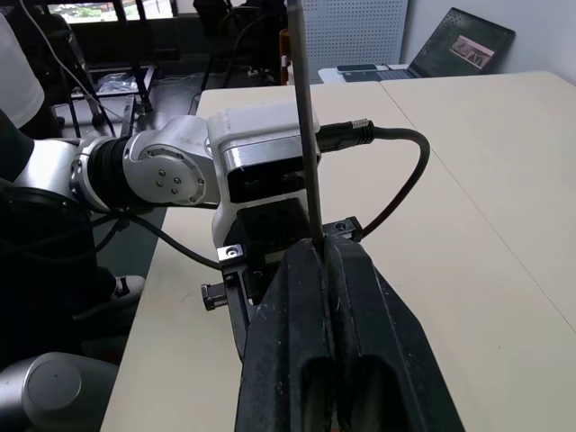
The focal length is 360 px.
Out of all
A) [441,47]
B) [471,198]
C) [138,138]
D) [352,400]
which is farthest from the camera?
[441,47]

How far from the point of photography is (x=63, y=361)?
39.5 cm

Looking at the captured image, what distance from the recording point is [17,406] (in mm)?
339

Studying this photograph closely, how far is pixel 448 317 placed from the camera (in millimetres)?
316

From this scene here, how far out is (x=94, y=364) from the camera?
0.420m

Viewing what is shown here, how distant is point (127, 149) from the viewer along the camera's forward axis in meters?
0.260

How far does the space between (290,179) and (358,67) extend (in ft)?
3.650

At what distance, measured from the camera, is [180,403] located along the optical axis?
10.73 inches

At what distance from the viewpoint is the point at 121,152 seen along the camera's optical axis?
0.870 ft

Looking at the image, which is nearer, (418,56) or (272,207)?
(272,207)

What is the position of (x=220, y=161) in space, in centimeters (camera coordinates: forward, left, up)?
(16.0, 2.8, 2.5)

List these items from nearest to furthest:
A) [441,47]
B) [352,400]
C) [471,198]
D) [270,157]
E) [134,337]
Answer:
[352,400], [270,157], [134,337], [471,198], [441,47]

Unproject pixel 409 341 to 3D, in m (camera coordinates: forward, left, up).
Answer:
(0.062, -0.022, -0.022)

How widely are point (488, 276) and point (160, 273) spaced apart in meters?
0.329

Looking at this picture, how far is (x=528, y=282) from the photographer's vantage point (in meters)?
0.340

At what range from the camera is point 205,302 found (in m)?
0.184

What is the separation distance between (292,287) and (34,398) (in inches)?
16.01

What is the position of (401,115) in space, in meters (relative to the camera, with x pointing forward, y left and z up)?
(0.618, -0.208, 0.180)

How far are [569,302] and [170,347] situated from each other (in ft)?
1.185

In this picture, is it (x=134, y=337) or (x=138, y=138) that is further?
(x=134, y=337)

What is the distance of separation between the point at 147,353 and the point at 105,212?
0.124 metres

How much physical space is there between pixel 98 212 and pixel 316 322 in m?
0.281

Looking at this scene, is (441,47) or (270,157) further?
(441,47)
